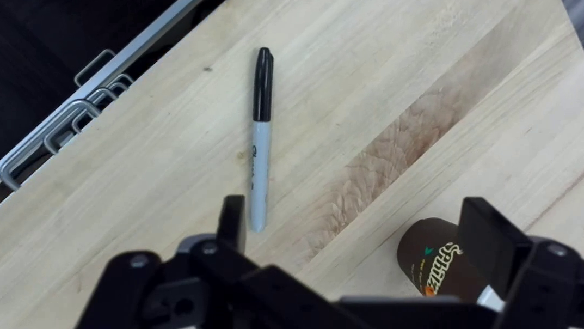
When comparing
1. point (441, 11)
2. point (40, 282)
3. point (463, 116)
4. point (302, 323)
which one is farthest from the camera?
point (463, 116)

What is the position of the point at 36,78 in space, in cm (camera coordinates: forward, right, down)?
(98.6, -64.1, -21.5)

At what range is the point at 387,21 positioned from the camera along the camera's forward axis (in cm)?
30.4

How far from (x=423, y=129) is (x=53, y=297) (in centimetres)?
31.2

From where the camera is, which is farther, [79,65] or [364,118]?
[79,65]

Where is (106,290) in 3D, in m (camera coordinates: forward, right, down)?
(0.094, -0.044, 0.030)

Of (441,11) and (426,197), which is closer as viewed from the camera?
(441,11)

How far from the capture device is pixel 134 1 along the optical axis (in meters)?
1.005

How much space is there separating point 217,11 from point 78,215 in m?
0.170

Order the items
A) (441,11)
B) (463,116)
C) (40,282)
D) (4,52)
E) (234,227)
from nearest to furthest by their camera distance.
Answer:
1. (234,227)
2. (40,282)
3. (441,11)
4. (463,116)
5. (4,52)

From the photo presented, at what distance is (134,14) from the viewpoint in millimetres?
1012

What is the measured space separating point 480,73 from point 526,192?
0.130 metres

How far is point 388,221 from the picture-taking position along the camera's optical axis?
1.141ft

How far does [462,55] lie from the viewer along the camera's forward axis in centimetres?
32.9

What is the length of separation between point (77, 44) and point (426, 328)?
112.2 cm

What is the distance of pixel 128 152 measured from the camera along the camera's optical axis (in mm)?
272

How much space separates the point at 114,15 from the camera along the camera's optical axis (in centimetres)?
100.0

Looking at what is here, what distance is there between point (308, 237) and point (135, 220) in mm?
135

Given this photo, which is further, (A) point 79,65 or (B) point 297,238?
(A) point 79,65

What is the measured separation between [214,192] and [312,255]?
10.0 cm

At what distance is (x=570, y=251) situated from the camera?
0.118 metres

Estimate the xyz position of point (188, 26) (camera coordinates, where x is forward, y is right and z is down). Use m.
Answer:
(0.901, -0.236, -0.313)

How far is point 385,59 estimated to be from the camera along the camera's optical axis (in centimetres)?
31.1
